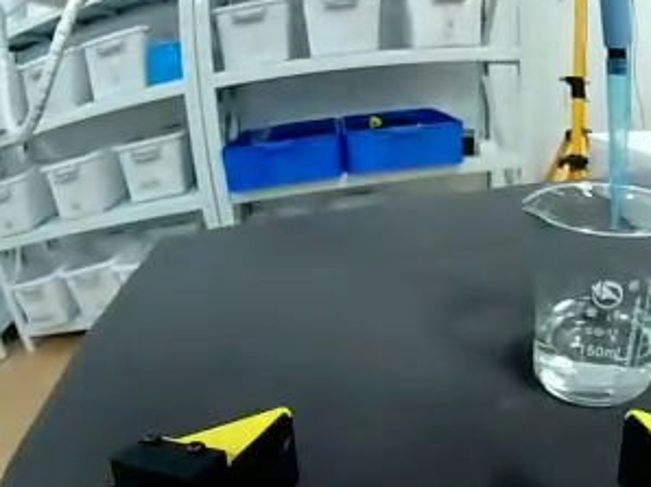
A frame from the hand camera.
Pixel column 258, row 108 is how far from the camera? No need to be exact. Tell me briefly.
2072 millimetres, roughly.
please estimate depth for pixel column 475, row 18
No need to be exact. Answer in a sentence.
That's 1431 millimetres.
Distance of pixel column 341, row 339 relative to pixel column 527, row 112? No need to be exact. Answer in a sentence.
I get 1618 millimetres.
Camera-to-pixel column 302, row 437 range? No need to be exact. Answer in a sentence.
I'd estimate 181 millimetres.
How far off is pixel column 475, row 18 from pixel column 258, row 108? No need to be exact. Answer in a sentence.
I get 1052 millimetres.
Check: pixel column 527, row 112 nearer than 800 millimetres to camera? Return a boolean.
False
